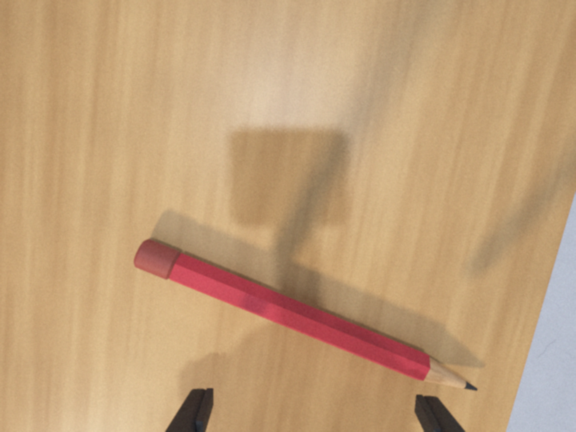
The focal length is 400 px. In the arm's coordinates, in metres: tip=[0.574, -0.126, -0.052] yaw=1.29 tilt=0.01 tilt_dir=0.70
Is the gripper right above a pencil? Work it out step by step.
Pencil: at (292, 314)
Where the gripper would land: (308, 352)
Offset right in the picture ≈ -0.007 m
Offset up in the picture ≈ 0.019 m
Picture right, in the arm's axes = (cos(yaw), sin(yaw)) = (cos(1.29), sin(1.29)) = (0.277, 0.961)
Picture up, in the arm's axes = (-sin(yaw), cos(yaw)) = (-0.961, 0.277)
Move = offset right * picture right + offset up * picture up = -0.007 * (0.277, 0.961) + 0.019 * (-0.961, 0.277) = (-0.020, -0.001) m
Target = tip + move = (0.574, -0.126) + (-0.020, -0.001) = (0.554, -0.127) m
Length of the move = sqrt((-0.020)^2 + (-0.001)^2) = 0.02002 m
Lined up (within 0.02 m)? 0.02002 >= 0.02, so no
